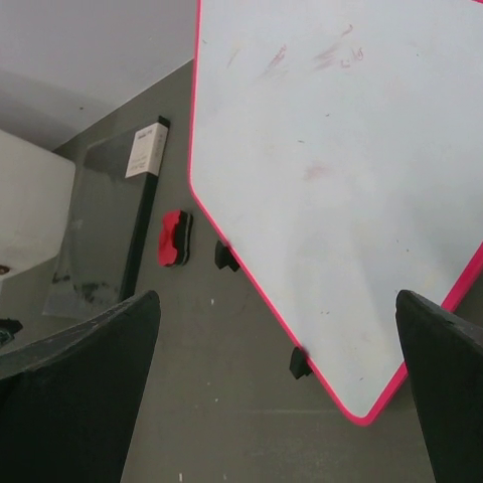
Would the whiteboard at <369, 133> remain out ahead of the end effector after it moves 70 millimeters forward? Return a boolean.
true

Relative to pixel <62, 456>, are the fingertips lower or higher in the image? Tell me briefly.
The fingertips are higher in the image.

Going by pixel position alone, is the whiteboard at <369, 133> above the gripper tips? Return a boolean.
True.

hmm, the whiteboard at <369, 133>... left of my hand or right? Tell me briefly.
In this image, the whiteboard at <369, 133> sits on the gripper's right.

